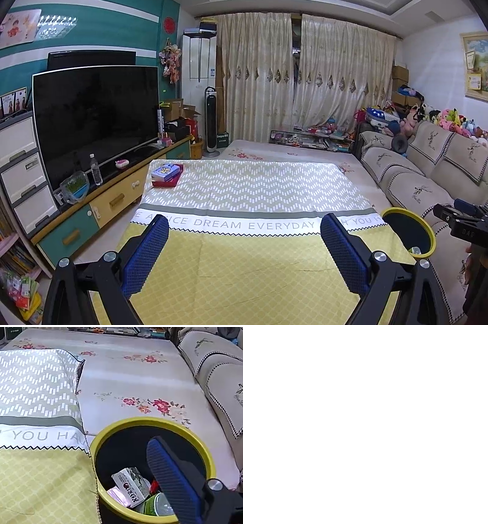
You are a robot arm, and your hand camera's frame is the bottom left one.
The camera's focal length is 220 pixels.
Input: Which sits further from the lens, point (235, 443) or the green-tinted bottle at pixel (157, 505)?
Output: point (235, 443)
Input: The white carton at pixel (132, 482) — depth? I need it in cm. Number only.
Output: 38.6
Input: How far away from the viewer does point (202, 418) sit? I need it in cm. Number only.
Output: 129.0
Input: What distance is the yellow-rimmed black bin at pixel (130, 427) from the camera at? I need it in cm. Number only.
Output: 44.1
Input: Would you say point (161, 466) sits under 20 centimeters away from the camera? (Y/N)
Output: Y
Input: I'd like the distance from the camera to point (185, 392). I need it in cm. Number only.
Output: 150.4
